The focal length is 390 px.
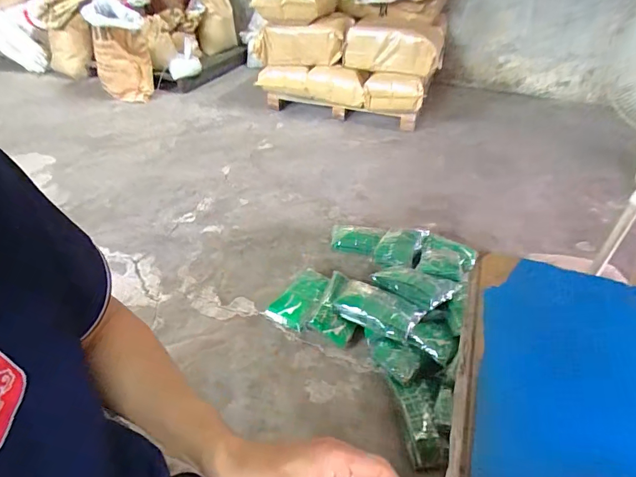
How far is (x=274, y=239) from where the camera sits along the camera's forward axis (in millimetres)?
1795

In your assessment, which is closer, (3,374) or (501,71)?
(3,374)

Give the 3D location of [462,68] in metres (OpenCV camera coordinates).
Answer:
(0.880, -1.036, 2.363)

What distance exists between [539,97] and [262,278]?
2.132 meters

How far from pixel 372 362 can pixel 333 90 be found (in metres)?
1.784

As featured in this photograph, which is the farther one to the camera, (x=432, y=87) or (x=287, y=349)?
(x=432, y=87)

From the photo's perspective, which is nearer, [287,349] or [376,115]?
[287,349]

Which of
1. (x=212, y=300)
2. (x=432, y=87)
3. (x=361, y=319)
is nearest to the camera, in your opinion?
(x=361, y=319)

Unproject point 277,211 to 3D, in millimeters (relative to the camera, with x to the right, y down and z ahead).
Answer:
(-204, -138, 1945)

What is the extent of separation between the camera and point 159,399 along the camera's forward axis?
362 millimetres

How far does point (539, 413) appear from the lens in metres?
0.423

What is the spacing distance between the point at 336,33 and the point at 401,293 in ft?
5.661

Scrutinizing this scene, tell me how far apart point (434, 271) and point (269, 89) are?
79.10 inches

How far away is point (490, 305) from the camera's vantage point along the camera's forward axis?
1.619ft

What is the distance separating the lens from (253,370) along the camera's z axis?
1.277 meters

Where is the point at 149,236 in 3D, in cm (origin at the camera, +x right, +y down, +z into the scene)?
(-79.8, -0.9, 183.3)

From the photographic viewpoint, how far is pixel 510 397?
434 millimetres

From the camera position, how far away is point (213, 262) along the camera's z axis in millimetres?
1677

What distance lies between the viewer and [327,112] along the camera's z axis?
100.00 inches

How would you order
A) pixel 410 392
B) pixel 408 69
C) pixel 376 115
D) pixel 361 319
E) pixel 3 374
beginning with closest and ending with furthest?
pixel 3 374, pixel 410 392, pixel 361 319, pixel 408 69, pixel 376 115

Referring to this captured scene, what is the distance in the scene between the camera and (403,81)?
207.9cm

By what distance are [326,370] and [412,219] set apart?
891 mm

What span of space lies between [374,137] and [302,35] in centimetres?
78.2
